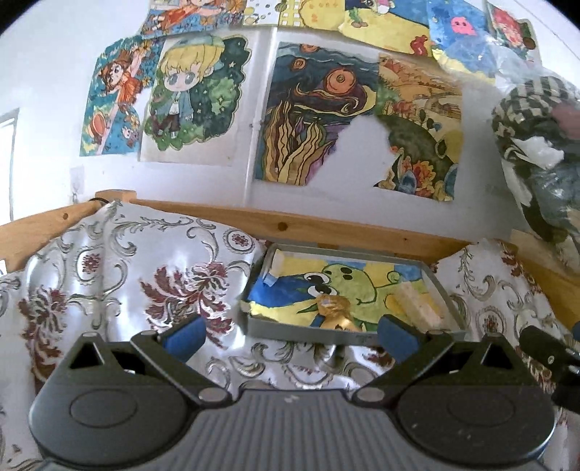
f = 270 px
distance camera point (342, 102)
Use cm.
57cm

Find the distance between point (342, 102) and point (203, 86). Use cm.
34cm

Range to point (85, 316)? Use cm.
28cm

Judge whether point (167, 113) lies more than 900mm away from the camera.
no

